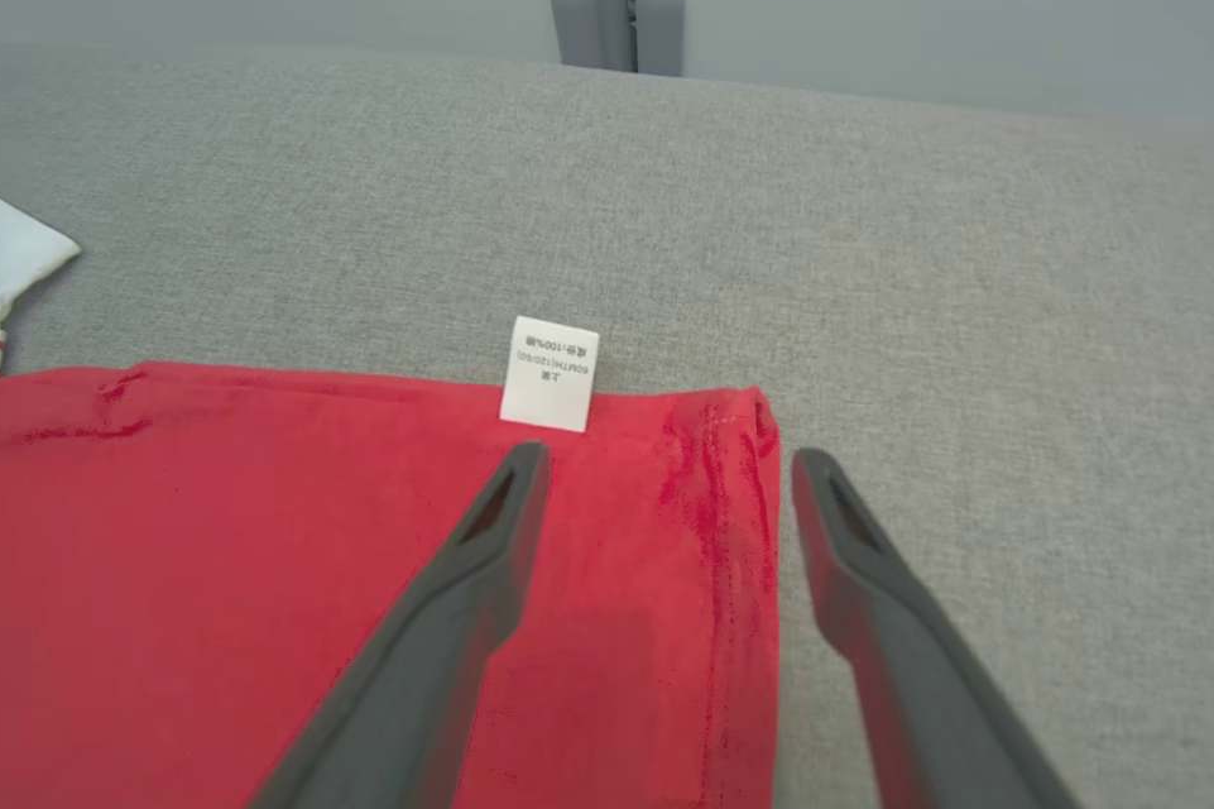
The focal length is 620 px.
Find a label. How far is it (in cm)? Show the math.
Position in the image: (551, 372)
Opposite edges: (507, 367), (593, 381)
Size in pixels = sqrt((593 - 507)**2 + (381 - 367)**2) = 87 px
Actual size ~ 2.6 cm
Depth = focal length * actual size / size in pixels = 620 * 2.6 / 87 = 18.5 cm
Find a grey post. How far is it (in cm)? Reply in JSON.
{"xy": [617, 24], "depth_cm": 51.2}
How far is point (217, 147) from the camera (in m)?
0.250
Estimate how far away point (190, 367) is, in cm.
19.7
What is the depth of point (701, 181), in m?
0.238
